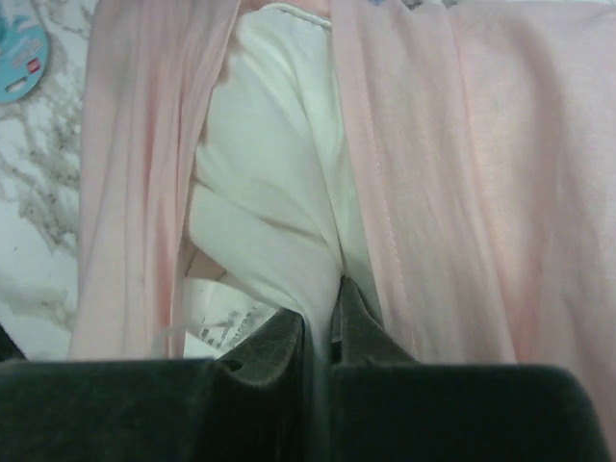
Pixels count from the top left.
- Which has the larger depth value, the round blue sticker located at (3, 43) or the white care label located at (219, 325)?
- the round blue sticker
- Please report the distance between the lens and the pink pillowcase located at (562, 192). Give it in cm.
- about 14.5 centimetres
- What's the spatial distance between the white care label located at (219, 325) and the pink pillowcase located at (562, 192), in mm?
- about 128 millimetres
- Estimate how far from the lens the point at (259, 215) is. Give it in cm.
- about 13.4 centimetres
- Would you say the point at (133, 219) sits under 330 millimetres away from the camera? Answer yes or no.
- yes
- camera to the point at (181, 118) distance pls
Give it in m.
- about 0.147 metres
